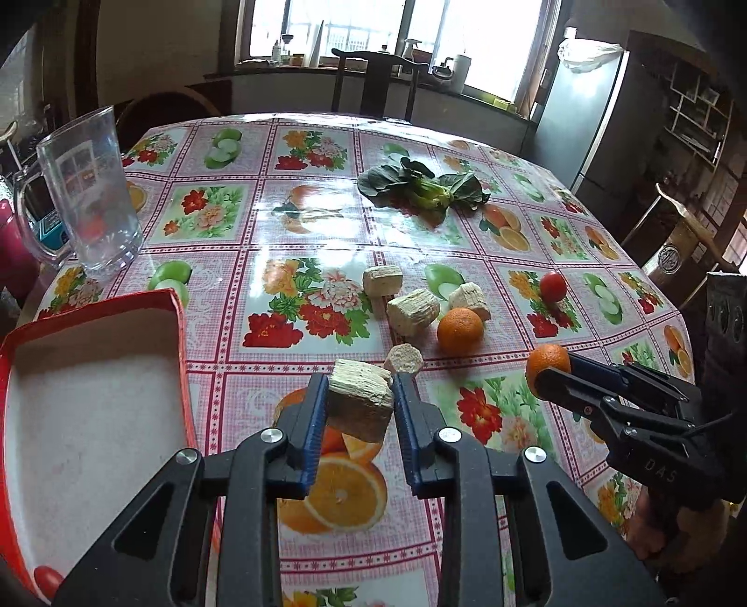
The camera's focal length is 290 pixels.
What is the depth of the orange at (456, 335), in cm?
20.3
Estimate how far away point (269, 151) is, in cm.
33.2
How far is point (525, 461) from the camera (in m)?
0.062
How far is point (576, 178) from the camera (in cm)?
104.3
